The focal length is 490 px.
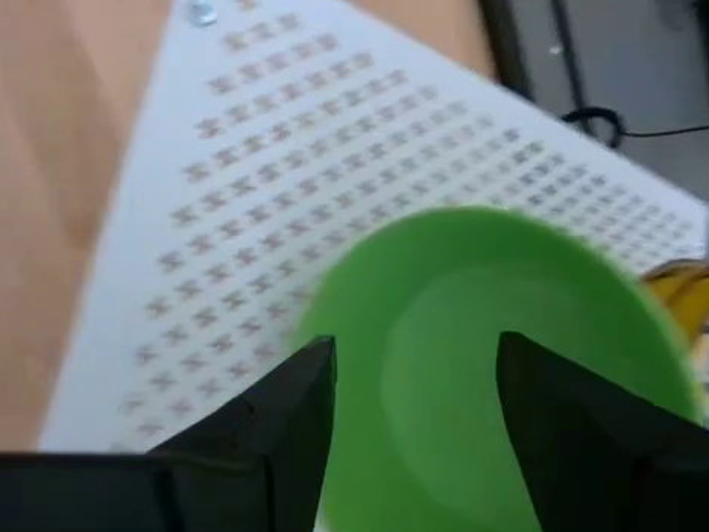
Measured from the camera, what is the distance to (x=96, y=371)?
15.1 centimetres

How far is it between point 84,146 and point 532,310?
0.258 metres

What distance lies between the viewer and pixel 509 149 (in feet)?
0.733

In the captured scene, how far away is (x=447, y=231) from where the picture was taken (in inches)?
6.57

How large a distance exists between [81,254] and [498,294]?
0.773 feet

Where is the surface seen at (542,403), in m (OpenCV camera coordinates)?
(0.032, 0.023, 0.082)

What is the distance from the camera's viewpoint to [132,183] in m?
0.154

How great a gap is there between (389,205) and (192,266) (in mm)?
79

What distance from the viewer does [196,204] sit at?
16.3 centimetres

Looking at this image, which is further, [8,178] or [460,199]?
[8,178]

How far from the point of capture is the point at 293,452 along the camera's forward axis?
0.225 ft

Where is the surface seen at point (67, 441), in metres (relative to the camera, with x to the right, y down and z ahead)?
(-0.086, 0.053, 0.148)

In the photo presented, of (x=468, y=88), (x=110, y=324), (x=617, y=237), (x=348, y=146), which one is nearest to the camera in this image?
(x=110, y=324)

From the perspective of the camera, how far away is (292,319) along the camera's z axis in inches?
7.04

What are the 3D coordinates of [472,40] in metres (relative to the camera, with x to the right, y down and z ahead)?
(0.099, -0.188, 0.407)

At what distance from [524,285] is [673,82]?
2.139 meters

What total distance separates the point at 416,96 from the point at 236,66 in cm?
7.3

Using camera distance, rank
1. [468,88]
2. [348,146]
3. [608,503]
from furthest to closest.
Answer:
[468,88]
[348,146]
[608,503]

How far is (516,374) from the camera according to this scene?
3.63 inches

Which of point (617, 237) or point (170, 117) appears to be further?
point (617, 237)

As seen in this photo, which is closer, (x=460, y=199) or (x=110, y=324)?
(x=110, y=324)

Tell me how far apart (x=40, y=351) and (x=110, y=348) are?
0.530ft

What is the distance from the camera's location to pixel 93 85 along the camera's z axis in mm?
284
